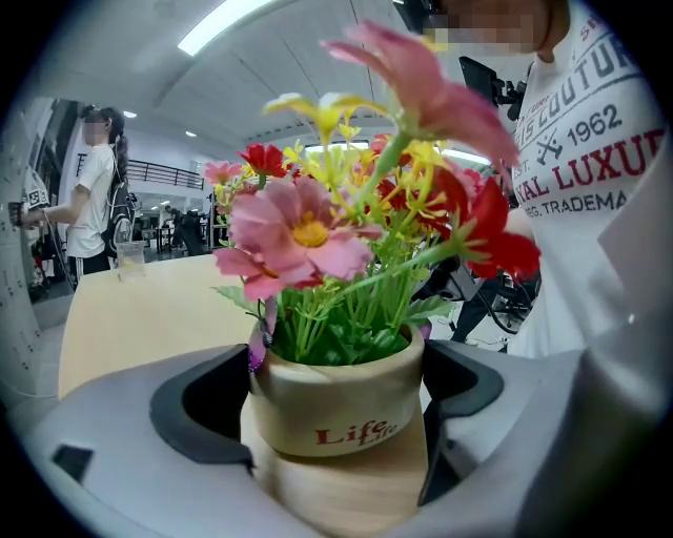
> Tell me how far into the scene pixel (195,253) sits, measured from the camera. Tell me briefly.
From the lens, pixel (195,253) is about 1.6 m away.
